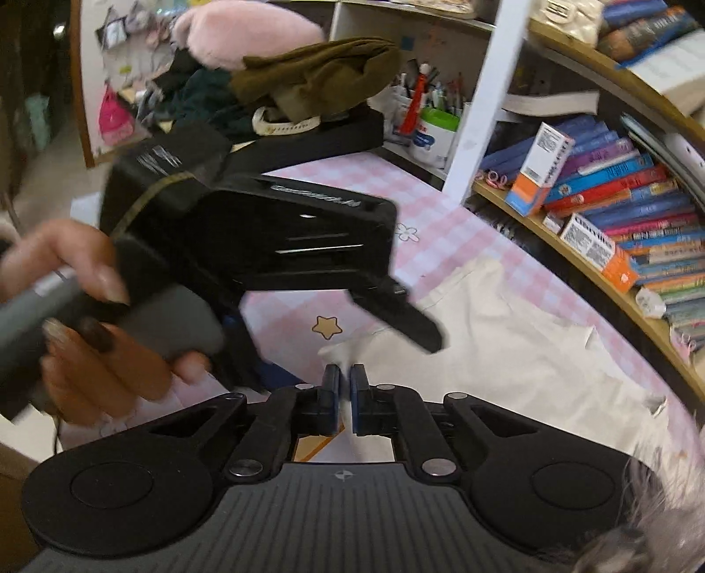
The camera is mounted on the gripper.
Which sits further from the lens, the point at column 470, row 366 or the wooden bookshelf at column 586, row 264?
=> wooden bookshelf at column 586, row 264
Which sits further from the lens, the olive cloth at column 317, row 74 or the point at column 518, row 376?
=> olive cloth at column 317, row 74
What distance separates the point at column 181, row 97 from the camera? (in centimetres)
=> 49.3
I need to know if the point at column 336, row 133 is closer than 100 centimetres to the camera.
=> Yes
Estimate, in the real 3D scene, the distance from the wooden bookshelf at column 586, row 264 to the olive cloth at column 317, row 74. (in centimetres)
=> 48.8
